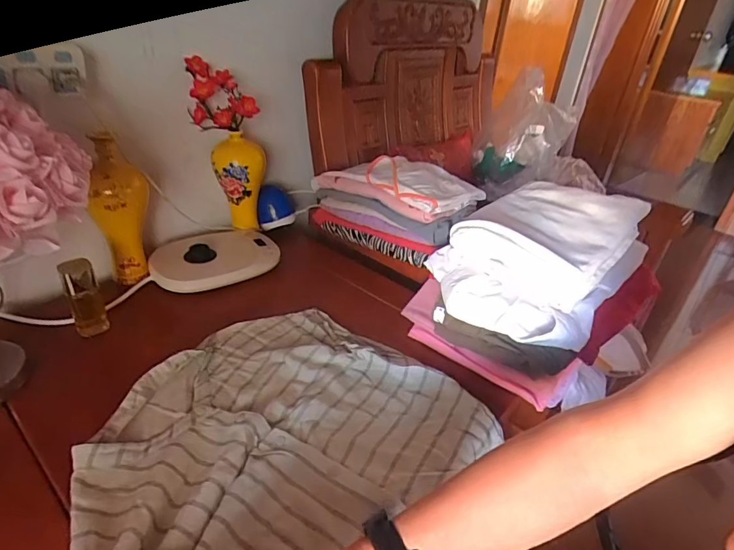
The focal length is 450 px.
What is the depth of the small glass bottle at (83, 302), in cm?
64.0
